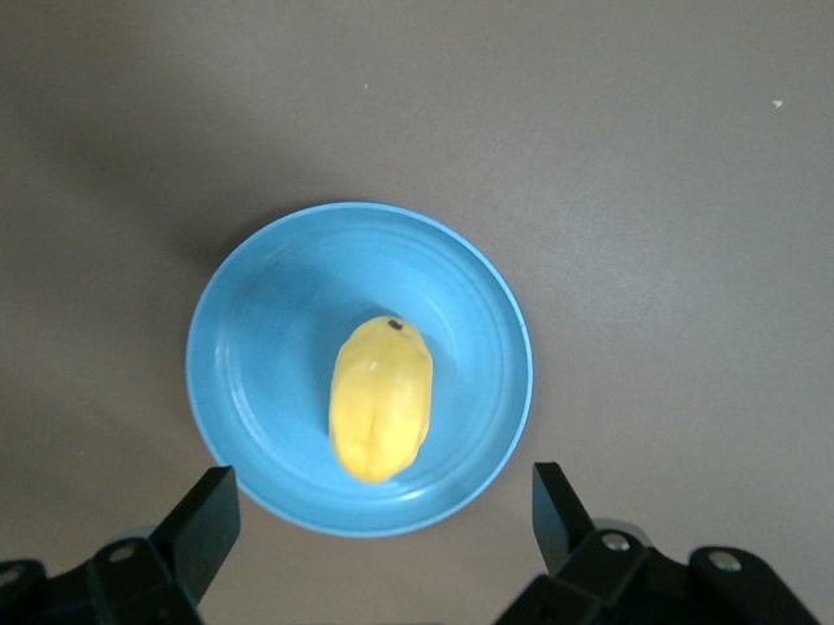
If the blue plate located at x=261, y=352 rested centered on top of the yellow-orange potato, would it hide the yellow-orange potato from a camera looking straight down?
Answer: yes
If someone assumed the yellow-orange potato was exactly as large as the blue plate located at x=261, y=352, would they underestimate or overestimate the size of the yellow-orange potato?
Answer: overestimate
